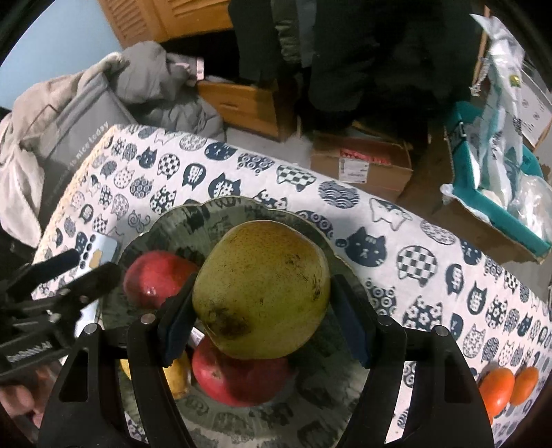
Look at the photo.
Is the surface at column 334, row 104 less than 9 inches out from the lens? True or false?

False.

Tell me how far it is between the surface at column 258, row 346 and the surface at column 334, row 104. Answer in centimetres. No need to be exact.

38 centimetres.

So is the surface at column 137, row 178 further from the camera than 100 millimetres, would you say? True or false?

True.

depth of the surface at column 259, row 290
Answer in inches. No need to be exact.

3 inches.

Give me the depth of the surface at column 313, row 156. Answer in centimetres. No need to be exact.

50 centimetres.

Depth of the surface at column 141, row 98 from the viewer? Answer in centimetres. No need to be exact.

47 centimetres.

